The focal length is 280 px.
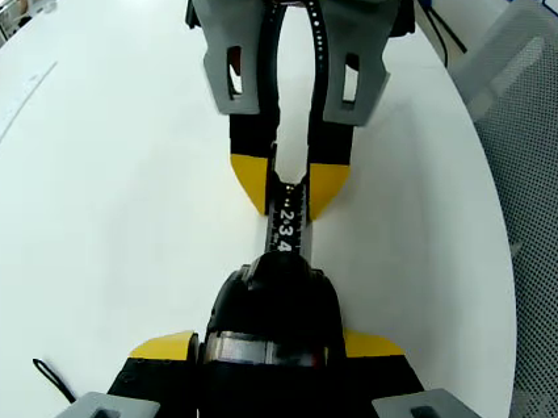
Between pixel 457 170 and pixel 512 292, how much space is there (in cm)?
11.0

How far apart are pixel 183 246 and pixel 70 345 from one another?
0.116 metres

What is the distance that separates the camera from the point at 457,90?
265 millimetres

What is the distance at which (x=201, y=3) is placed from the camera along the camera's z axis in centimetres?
9.9

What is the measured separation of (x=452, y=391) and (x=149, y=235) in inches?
8.90

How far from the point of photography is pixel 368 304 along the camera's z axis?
154mm

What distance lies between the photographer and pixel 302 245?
6.44 inches

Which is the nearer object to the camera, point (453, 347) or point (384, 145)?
point (453, 347)

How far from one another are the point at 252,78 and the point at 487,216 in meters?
0.199

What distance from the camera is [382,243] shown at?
0.560ft

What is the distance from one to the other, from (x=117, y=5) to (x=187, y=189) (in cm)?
53.5

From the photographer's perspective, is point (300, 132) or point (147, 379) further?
point (300, 132)

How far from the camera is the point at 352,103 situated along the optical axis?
0.122 metres

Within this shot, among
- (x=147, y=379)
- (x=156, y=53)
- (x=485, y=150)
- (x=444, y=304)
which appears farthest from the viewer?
(x=156, y=53)

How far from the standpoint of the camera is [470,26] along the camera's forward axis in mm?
1580

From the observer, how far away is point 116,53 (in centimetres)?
29.0

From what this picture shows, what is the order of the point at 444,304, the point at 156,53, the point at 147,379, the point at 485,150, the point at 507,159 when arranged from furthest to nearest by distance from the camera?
the point at 156,53
the point at 485,150
the point at 507,159
the point at 444,304
the point at 147,379

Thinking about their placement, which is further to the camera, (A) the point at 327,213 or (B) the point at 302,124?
(B) the point at 302,124

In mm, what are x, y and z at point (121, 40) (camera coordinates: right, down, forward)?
(-234, -246, 308)

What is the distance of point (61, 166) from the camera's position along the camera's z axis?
0.205 metres

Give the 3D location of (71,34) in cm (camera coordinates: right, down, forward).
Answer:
(-41.9, -34.2, 36.0)

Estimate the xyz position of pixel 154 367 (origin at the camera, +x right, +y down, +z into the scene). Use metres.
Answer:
(-0.041, 0.052, 0.075)

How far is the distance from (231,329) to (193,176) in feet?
0.448
